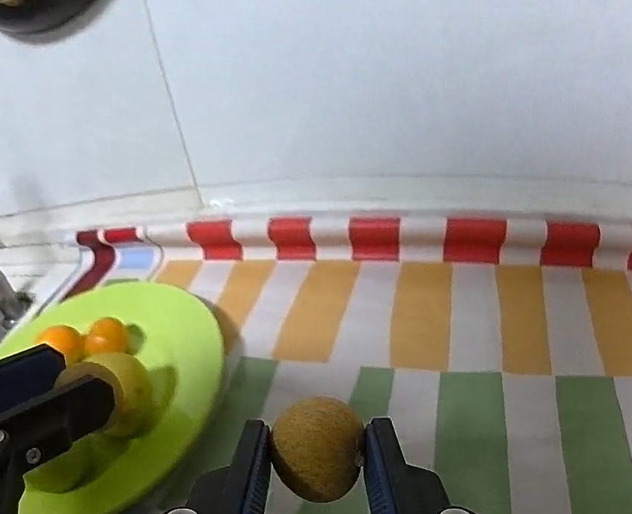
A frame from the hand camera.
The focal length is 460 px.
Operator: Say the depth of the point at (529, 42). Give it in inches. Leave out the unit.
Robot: 10.3
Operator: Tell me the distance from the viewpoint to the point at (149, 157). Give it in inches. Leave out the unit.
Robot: 15.2
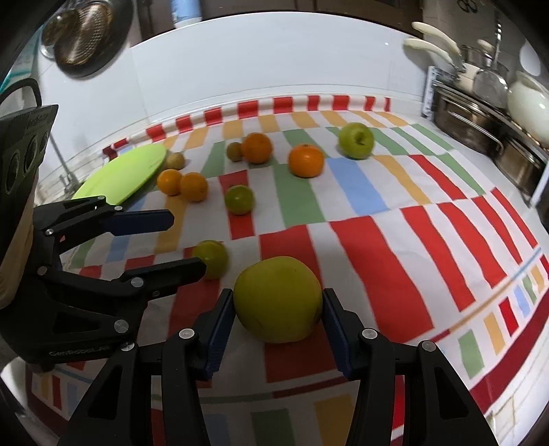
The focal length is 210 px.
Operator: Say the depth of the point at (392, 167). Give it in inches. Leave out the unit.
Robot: 9.6
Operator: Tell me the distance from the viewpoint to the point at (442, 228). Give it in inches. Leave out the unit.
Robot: 6.6
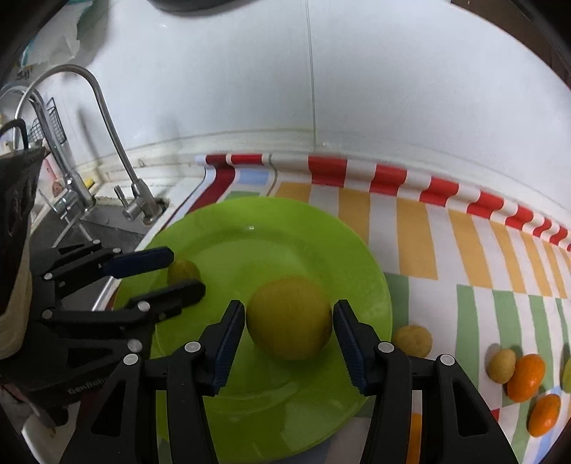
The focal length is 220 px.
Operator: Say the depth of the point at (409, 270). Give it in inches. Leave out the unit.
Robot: 6.7
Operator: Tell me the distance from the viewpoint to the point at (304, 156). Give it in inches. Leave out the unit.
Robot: 9.1
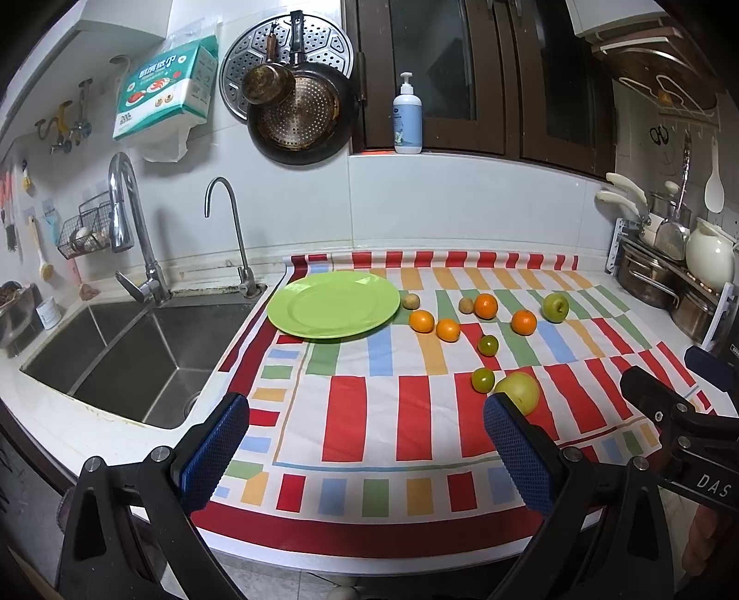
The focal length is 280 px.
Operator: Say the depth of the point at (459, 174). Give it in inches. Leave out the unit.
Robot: 20.8
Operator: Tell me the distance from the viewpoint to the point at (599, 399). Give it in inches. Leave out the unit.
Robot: 10.2
